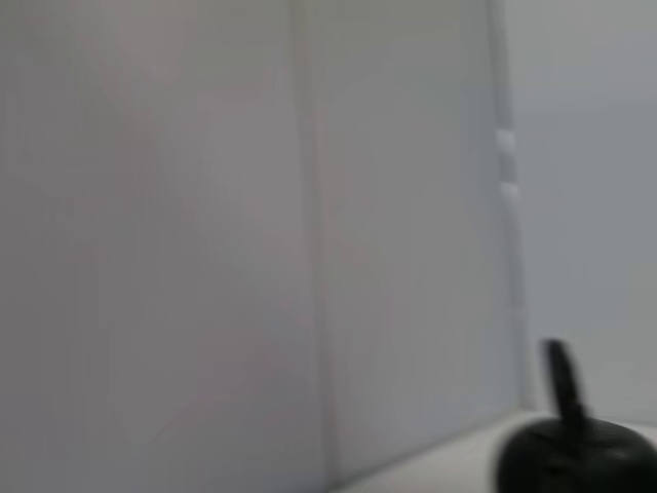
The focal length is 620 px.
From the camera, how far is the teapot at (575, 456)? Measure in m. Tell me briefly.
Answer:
From where the picture was taken, the teapot at (575, 456) is about 0.44 m away.
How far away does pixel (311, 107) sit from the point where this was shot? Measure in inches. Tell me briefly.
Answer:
The camera sees pixel (311, 107) at a depth of 25 in.
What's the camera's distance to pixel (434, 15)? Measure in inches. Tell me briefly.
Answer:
Pixel (434, 15) has a depth from the camera of 31 in.
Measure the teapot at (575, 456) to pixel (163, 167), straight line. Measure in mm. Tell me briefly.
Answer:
The distance separating the teapot at (575, 456) and pixel (163, 167) is roughly 372 mm.
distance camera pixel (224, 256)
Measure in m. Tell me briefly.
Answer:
In this image, the depth of pixel (224, 256) is roughly 0.54 m.
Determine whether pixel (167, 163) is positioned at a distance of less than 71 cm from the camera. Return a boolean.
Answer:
true
